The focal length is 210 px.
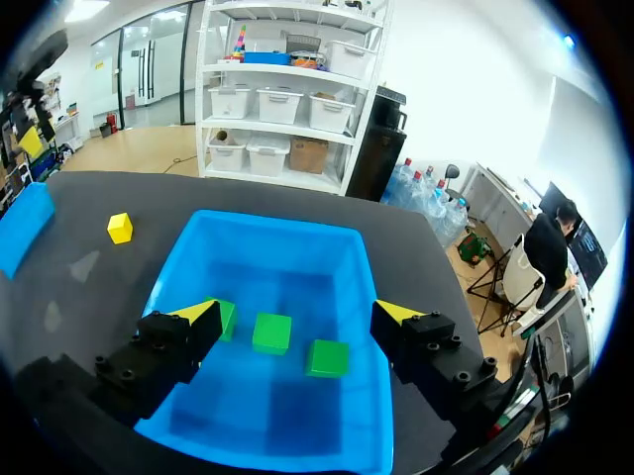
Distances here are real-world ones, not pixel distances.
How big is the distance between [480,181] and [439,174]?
1.950ft

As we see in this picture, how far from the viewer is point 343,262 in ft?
0.72

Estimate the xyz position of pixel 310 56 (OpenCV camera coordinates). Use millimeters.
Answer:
(46, -1166, 1043)

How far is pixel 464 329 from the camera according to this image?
0.680ft

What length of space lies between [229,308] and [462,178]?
7.907 feet

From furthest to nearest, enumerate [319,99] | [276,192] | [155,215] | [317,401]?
[319,99]
[276,192]
[155,215]
[317,401]

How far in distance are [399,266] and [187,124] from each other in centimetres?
354.2

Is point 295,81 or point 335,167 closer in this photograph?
point 295,81

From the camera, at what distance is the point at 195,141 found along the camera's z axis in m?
2.21

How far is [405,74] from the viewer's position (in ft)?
3.89

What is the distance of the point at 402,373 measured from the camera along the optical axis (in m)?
0.07

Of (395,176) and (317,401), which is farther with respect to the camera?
(395,176)

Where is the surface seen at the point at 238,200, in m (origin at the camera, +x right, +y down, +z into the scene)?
(-0.108, -0.050, 0.331)

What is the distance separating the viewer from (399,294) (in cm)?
24.4

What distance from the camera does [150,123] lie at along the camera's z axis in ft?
8.29

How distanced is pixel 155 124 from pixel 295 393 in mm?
3998

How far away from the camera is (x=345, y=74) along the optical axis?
1.01 metres

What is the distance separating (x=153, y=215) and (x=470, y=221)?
2.63 metres

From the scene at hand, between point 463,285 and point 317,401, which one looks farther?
point 463,285

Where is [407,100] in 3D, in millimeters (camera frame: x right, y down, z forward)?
(856, -1075, 1323)

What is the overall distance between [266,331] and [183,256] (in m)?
0.10

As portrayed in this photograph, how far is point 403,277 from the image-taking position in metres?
0.27

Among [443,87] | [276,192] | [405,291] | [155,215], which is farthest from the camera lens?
[443,87]
